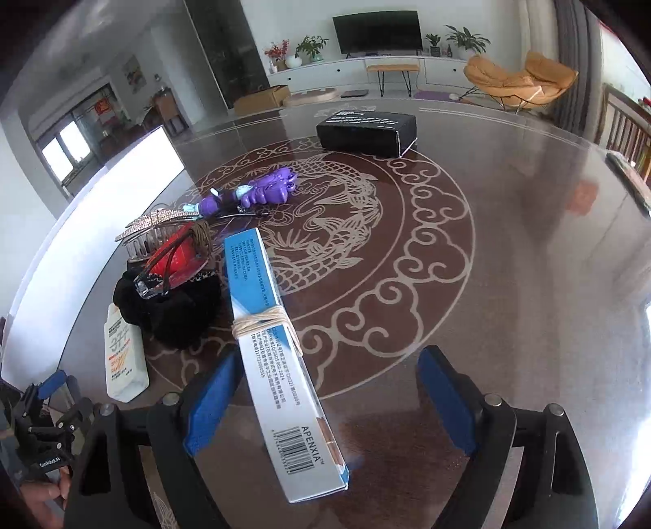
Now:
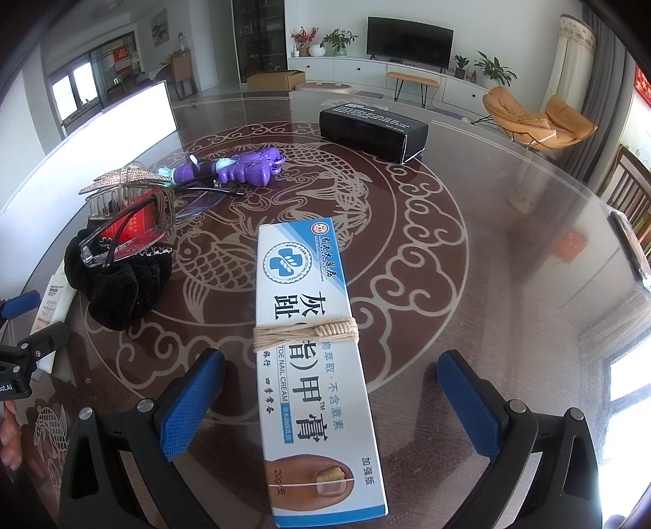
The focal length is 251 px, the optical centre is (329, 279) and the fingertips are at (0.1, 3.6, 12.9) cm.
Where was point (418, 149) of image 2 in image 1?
[411, 140]
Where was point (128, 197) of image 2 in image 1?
[161, 237]
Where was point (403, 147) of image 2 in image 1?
[397, 142]
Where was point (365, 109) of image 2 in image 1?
[356, 114]
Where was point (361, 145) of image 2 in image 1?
[360, 148]
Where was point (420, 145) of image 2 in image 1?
[412, 136]
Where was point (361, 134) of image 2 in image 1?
[357, 138]
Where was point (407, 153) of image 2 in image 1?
[402, 146]
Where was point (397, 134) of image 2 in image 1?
[389, 132]
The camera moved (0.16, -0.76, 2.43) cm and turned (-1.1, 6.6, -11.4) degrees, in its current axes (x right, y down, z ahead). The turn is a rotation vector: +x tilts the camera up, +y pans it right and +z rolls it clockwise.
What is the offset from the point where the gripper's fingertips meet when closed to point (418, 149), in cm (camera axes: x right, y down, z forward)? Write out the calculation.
In image 1: (411, 140)
Lens distortion: too large to triangulate
Depth ~ 22.4 cm
Right of the camera ~ 9.2 cm
Down from the camera ~ -13.5 cm
Offset = (right, down, depth) - fingertips = (9.2, -13.5, 22.4) - (0.1, 3.6, 12.9) = (9.1, -17.1, 9.5) cm
Between the fingers? no
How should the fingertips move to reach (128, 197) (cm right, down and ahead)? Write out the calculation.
In image 1: (161, 237)
Lens distortion: too large to triangulate
Depth ~ 14.7 cm
Right of the camera ~ -16.4 cm
Down from the camera ~ -6.7 cm
Offset = (right, down, depth) - fingertips = (-16.4, -6.7, 14.7) - (0.1, 3.6, 12.9) = (-16.5, -10.3, 1.8) cm
Between the fingers? no
